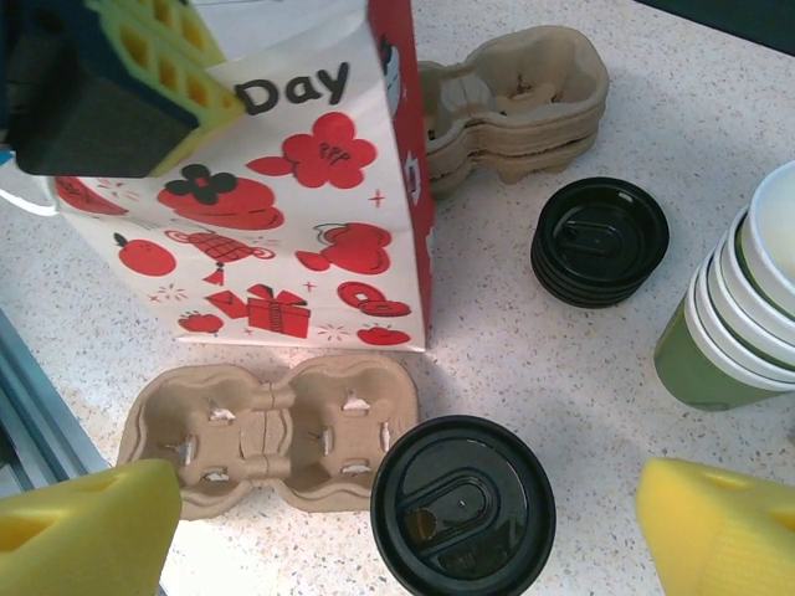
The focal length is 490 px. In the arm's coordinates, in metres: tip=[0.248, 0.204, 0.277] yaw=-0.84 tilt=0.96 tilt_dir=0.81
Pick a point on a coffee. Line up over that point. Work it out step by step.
Coffee: at (462, 507)
Where the gripper would land: (444, 529)
Gap right in the picture ≈ 0.009 m
Gap up in the picture ≈ 0.010 m
Picture right, in the arm's axes = (cos(yaw), sin(yaw)) = (cos(-0.84), sin(-0.84)) = (0.667, -0.745)
Picture up, in the arm's axes = (-sin(yaw), cos(yaw)) = (0.745, 0.667)
Move = gap right × picture right + gap up × picture up = 0.009 × (0.667, -0.745) + 0.010 × (0.745, 0.667) = (0.013, 0.000) m
New position = tip + move = (0.248, 0.204) + (0.013, 0.000) = (0.261, 0.204) m
Distance to move = √(0.013² + 0.000²) = 0.013 m
Already lined up (within 0.02 m)? 0.013 < 0.02, so yes
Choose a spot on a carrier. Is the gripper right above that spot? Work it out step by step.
Carrier: at (267, 435)
Where the gripper would land: (444, 529)
Gap right in the picture ≈ -0.121 m
Gap up in the picture ≈ 0.066 m
Picture right, in the arm's axes = (cos(yaw), sin(yaw)) = (cos(-0.84), sin(-0.84)) = (0.667, -0.745)
Picture up, in the arm's axes = (-sin(yaw), cos(yaw)) = (0.745, 0.667)
Move = gap right × picture right + gap up × picture up = -0.121 × (0.667, -0.745) + 0.066 × (0.745, 0.667) = (-0.032, 0.134) m
New position = tip + move = (0.248, 0.204) + (-0.032, 0.134) = (0.216, 0.338) m
Distance to move = √((-0.032)² + 0.134²) = 0.138 m
Lined up (within 0.02 m)? 0.138 ≥ 0.02, so no
